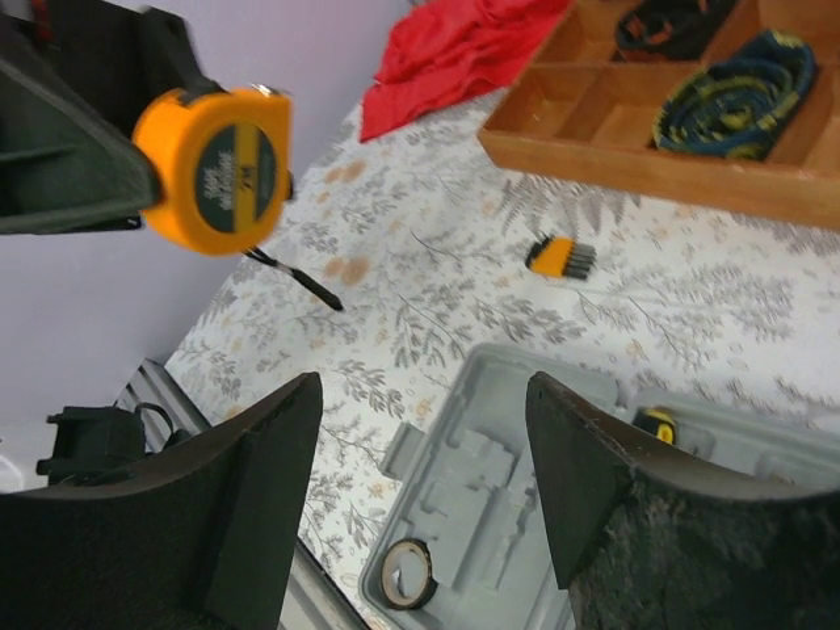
Query: Find the left/right offset of the grey tool case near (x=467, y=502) relative to the tips of the gripper.
Result: Right 29 mm
Query: What's the left-right separation from the fingertips to the tape measure near (x=217, y=147)?
Result: Left 69 mm
Query: i need the depth for the grey tool case
Result: About 343 mm
